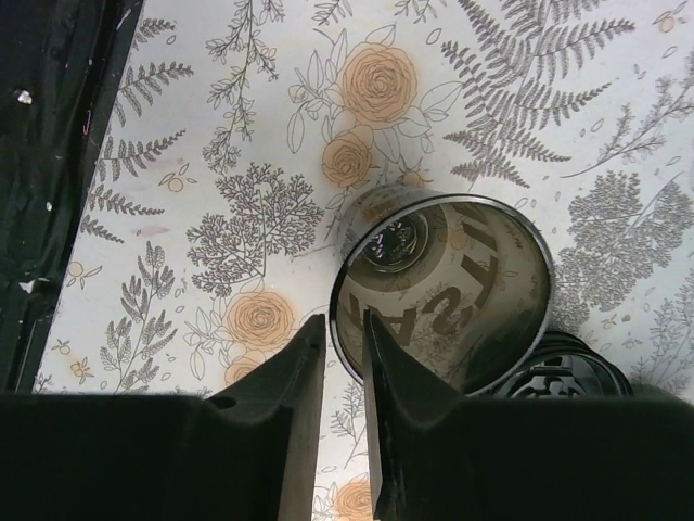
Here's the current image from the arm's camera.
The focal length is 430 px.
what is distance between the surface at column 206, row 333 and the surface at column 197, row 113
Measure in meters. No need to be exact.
0.12 meters
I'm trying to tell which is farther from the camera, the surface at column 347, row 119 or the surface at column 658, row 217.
the surface at column 658, row 217
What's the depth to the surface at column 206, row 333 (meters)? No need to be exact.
0.25 meters
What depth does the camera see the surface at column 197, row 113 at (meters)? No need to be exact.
0.21 meters
